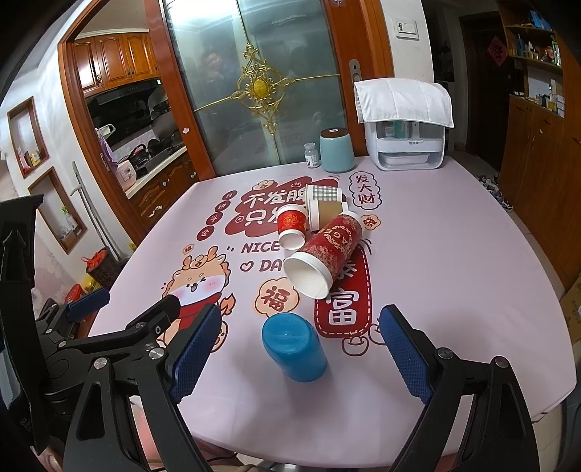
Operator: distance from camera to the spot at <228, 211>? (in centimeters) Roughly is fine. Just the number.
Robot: 67
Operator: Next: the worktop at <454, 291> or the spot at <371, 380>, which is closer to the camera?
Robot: spot at <371, 380>
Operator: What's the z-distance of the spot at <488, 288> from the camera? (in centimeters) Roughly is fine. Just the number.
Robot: 30
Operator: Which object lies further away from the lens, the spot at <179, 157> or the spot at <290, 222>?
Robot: spot at <179, 157>
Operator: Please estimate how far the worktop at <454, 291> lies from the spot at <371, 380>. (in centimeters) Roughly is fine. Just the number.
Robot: 22
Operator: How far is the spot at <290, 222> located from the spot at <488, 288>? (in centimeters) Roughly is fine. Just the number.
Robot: 43
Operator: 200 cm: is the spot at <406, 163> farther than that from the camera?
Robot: No.
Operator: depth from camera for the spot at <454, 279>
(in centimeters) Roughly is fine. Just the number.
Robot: 34
